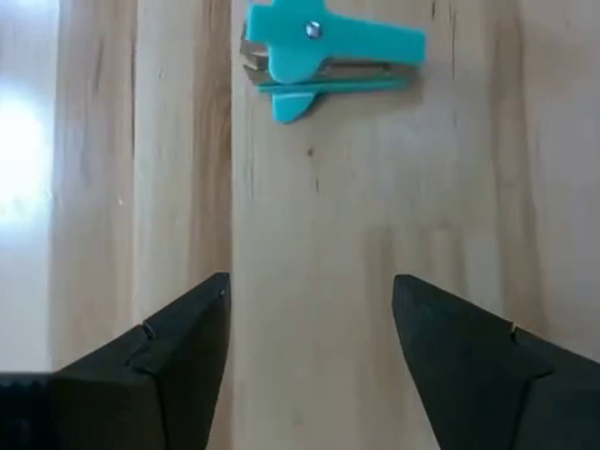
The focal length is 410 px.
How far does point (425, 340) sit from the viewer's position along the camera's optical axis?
90 millimetres

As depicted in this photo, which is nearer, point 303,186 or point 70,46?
point 303,186

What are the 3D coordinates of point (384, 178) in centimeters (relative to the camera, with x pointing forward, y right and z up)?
(14.1, 2.9, 1.6)

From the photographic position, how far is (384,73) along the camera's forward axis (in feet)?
0.444

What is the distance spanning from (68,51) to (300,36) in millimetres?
130

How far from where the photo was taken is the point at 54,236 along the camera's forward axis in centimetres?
17.2

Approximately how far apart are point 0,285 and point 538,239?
0.218 m

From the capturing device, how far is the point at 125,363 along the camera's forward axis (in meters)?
0.059

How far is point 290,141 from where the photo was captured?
0.151 metres

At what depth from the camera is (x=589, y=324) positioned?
123 mm

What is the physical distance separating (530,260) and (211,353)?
10.1 cm

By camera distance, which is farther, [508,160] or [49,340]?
[49,340]

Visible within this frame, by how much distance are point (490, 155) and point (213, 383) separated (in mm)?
109

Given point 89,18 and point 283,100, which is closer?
point 283,100

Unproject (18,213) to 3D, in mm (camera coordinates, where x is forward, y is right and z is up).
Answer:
(178, -131, 6)

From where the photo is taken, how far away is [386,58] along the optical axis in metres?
0.122

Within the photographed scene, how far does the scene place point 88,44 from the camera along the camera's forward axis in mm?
179

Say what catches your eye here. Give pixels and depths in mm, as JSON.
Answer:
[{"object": "remover", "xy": [329, 56], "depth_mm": 119}]
